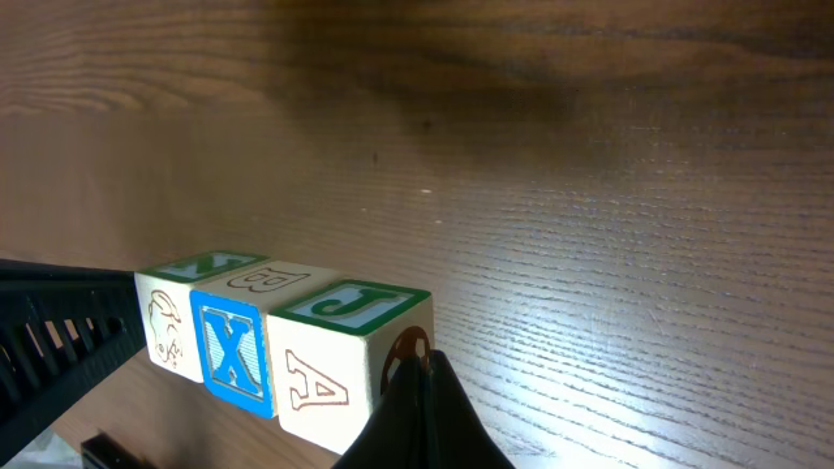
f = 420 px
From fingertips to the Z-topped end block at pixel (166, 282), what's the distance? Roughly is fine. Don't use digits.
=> Eight centimetres
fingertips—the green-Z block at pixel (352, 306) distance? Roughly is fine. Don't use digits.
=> Two centimetres
